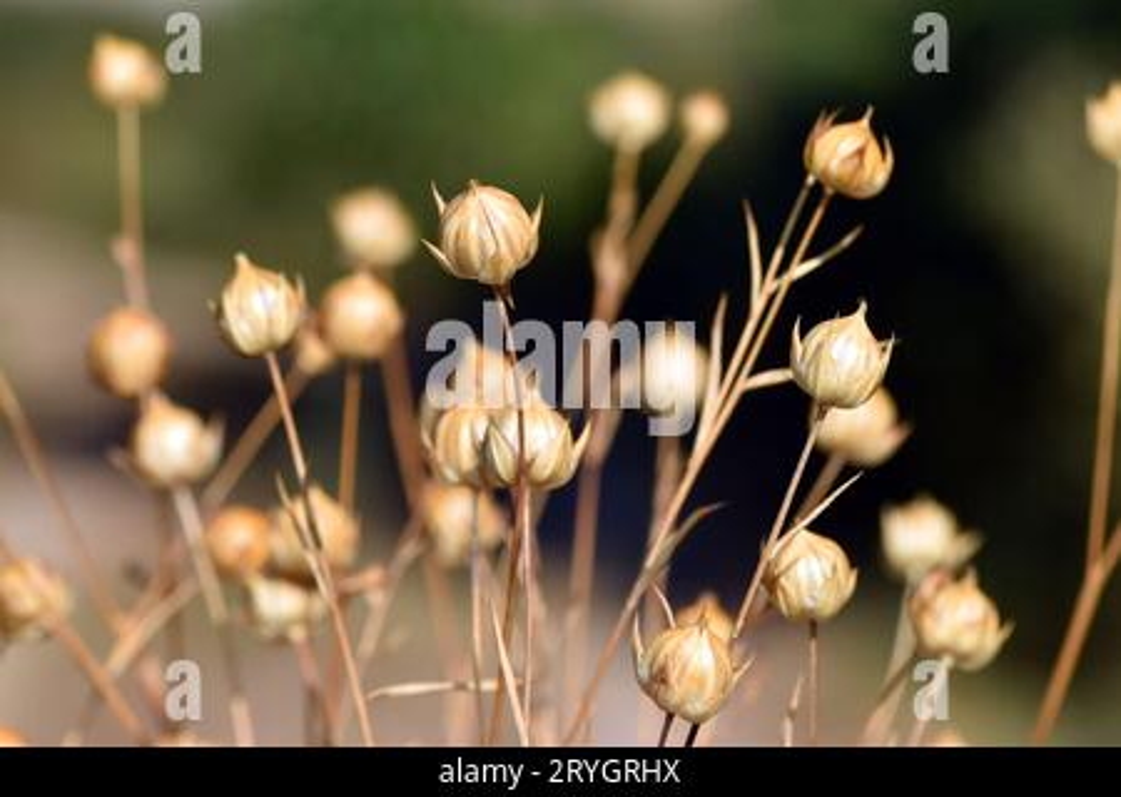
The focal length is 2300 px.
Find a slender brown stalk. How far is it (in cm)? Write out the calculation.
Pixel: (320, 551)
Endpoints: (270, 352), (369, 745)
Size in the image = sqrt((369 - 270)**2 + (745 - 352)**2) = 405 px
Physical size ~ 2.9 cm
Depth = focal length * physical size / size in the image = 2300 * 2.9 / 405 = 16.5 cm
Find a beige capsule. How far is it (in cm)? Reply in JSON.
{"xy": [484, 235], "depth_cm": 15.8}
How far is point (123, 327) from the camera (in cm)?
19.0
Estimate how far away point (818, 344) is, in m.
0.16
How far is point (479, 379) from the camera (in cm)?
17.8
